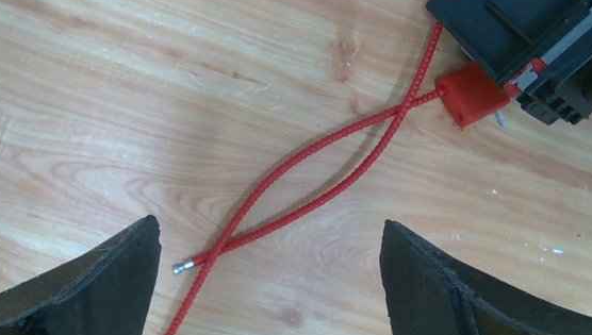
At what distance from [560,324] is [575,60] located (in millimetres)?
168

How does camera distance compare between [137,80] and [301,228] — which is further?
[301,228]

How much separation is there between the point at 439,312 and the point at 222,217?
199 millimetres

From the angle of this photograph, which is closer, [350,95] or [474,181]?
[350,95]

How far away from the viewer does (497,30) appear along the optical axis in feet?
0.829

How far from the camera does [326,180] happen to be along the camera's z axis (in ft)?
0.967

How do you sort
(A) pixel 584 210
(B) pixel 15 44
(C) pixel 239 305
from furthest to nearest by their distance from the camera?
(A) pixel 584 210 > (C) pixel 239 305 > (B) pixel 15 44

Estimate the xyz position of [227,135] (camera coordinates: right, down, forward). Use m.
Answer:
(-0.042, -0.019, 0.278)

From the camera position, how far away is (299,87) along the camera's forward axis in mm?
285

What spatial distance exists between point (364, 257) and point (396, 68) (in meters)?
0.124

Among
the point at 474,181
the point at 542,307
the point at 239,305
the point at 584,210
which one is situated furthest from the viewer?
the point at 584,210

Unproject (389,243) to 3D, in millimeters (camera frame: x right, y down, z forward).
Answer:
(28, 23, 141)

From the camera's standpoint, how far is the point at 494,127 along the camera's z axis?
31.6 cm

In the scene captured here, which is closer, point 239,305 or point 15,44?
point 15,44

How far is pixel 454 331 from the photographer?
91 mm

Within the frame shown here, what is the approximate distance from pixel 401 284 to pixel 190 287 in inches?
7.41

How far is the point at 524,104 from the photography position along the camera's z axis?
231 mm

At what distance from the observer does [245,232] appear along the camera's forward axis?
0.287 metres

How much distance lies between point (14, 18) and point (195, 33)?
0.099m

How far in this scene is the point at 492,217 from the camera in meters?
0.323

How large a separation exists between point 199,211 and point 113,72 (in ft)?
0.313

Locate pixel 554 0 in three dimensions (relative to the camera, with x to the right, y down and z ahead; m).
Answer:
(0.128, -0.083, 0.235)

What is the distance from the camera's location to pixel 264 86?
28.0 centimetres
